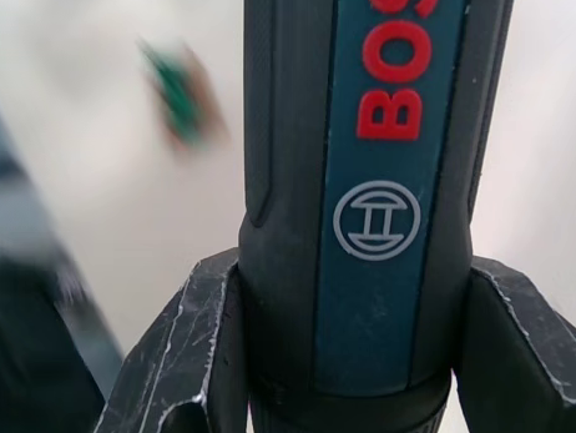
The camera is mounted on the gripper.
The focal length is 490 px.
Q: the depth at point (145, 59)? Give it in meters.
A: 0.26 meters
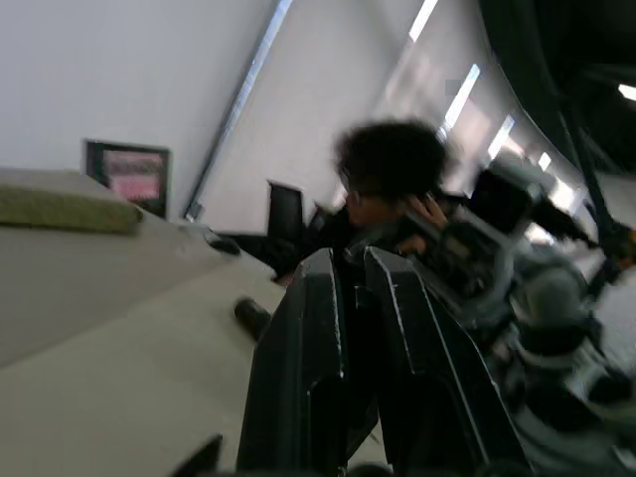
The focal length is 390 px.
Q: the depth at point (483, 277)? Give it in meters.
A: 0.27 meters
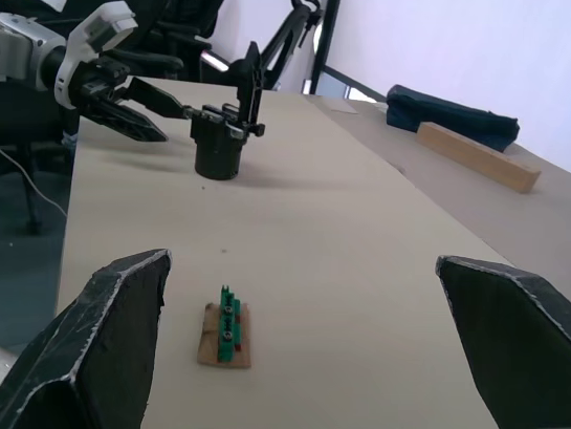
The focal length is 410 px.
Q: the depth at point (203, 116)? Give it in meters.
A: 0.39 meters
